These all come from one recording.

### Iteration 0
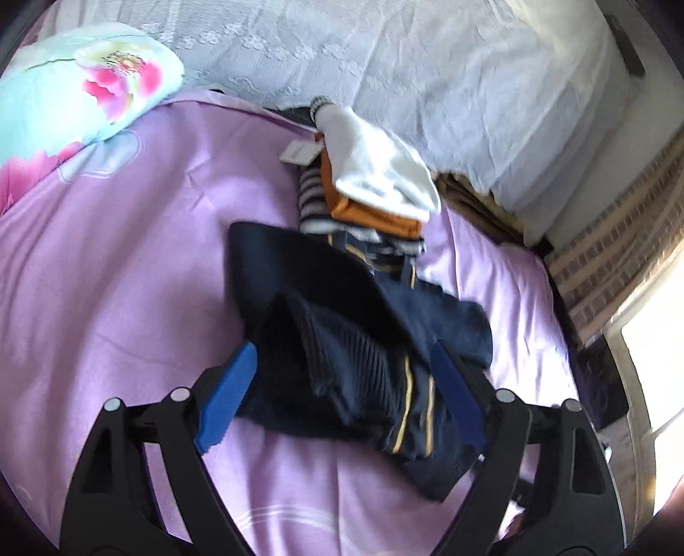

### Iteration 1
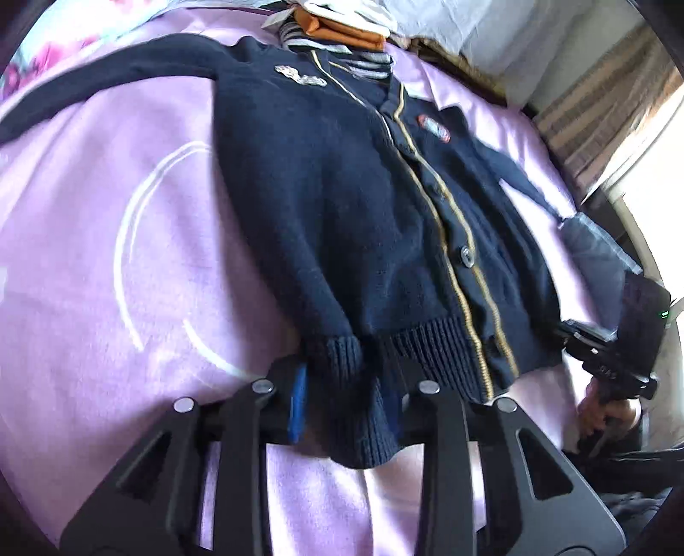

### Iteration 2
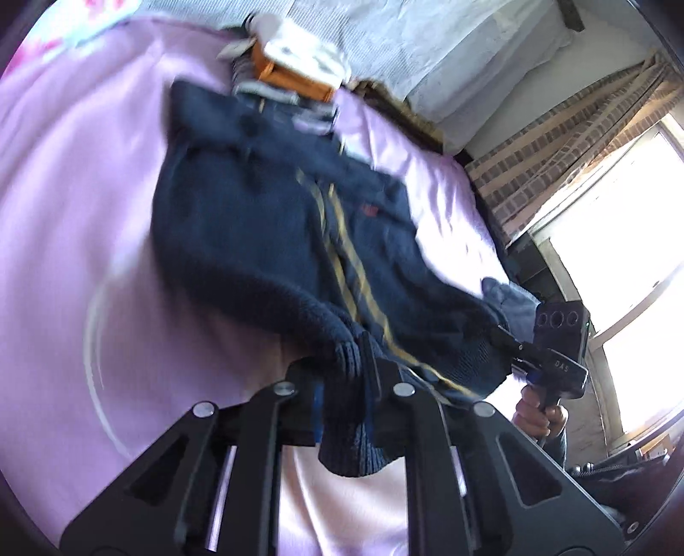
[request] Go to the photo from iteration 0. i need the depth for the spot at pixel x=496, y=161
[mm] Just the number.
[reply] 598
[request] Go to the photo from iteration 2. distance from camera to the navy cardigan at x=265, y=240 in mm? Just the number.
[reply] 191
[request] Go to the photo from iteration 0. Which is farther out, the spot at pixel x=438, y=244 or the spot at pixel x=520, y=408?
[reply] spot at pixel x=438, y=244
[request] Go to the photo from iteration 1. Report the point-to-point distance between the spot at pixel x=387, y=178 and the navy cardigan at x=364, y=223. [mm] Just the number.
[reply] 55
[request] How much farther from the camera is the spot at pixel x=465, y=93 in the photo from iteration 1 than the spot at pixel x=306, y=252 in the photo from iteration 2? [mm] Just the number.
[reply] 325
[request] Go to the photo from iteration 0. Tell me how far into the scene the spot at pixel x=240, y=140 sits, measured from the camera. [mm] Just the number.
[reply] 367
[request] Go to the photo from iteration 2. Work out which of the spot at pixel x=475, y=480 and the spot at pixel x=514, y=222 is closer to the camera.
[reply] spot at pixel x=475, y=480
